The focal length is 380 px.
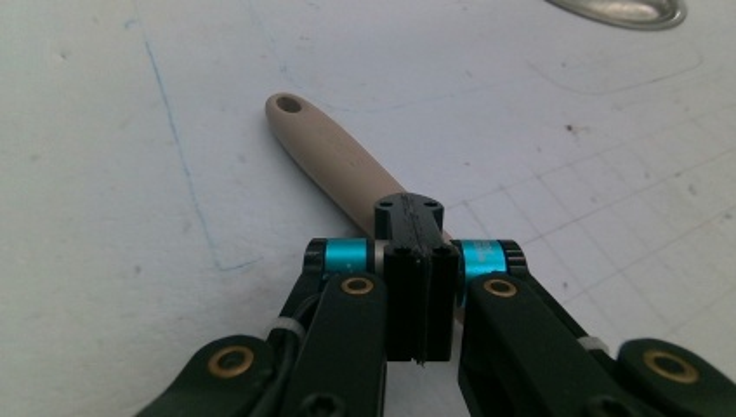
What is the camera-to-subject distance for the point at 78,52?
164 millimetres

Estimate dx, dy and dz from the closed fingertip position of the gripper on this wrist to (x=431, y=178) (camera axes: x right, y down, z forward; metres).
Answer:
(0.016, -0.020, 0.038)

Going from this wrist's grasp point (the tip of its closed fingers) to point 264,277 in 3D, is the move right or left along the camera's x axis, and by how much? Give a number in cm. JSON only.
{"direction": "left", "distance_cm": 4.2}

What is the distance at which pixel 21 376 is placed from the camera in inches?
3.67

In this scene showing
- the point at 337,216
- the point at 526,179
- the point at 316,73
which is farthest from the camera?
the point at 316,73

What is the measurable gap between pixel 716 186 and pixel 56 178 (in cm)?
27.2

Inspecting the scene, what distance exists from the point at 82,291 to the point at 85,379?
2.5 centimetres

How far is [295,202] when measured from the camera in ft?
0.443

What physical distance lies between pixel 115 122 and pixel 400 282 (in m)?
0.134

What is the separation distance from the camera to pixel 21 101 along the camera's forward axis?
0.143 metres

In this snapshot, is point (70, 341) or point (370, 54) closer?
point (70, 341)

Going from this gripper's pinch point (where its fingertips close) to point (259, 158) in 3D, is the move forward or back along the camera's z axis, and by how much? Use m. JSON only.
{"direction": "forward", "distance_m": 0.031}

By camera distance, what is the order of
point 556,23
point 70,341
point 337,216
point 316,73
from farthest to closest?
1. point 556,23
2. point 316,73
3. point 337,216
4. point 70,341

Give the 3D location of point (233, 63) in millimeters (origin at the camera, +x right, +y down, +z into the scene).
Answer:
(-63, -68, 175)

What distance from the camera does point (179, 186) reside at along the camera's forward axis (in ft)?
0.432

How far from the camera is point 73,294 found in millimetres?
106

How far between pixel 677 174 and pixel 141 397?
0.227 m

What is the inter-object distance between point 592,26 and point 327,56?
190 mm

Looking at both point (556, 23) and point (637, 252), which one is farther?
point (556, 23)

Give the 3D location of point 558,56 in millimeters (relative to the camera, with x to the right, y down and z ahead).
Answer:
(113, -91, 223)

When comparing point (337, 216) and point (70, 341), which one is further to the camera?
point (337, 216)

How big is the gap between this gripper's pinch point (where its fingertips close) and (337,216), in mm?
27

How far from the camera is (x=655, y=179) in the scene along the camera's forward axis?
0.171 meters

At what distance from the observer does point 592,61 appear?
0.226 meters

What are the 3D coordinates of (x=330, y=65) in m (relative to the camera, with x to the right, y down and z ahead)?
(-0.019, -0.071, 0.185)

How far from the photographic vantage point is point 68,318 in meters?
0.102

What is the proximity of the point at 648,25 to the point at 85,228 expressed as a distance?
1.126ft
